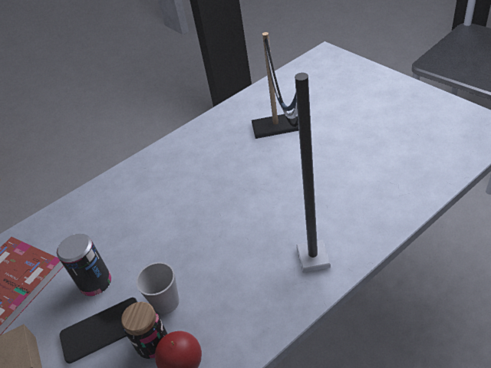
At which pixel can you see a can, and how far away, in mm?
[84, 264], 907 mm

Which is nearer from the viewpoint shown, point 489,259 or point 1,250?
point 1,250

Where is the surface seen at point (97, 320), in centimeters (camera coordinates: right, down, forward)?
(-27.7, 25.6, 92.5)

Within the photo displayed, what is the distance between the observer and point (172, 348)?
0.794m

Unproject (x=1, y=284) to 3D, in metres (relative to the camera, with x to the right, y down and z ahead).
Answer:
(-0.497, 0.205, 1.001)

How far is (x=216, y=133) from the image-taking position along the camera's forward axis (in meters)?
1.288

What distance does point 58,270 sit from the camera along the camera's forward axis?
1.031 metres

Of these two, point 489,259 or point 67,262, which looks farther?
point 489,259

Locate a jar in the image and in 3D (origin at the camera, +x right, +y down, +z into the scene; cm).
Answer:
(143, 328), at (-16.6, 23.4, 79.8)

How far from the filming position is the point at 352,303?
172.7cm

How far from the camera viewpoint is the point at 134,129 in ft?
8.639

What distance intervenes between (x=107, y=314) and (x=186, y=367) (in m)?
0.222

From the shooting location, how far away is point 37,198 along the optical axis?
7.685ft

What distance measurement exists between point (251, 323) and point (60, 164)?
1909 mm

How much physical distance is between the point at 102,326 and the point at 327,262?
43.8 centimetres

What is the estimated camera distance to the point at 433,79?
1.855m

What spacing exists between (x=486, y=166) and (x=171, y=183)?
0.710 meters

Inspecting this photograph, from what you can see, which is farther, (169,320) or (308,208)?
(169,320)

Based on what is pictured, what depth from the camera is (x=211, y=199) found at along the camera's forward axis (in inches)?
44.08
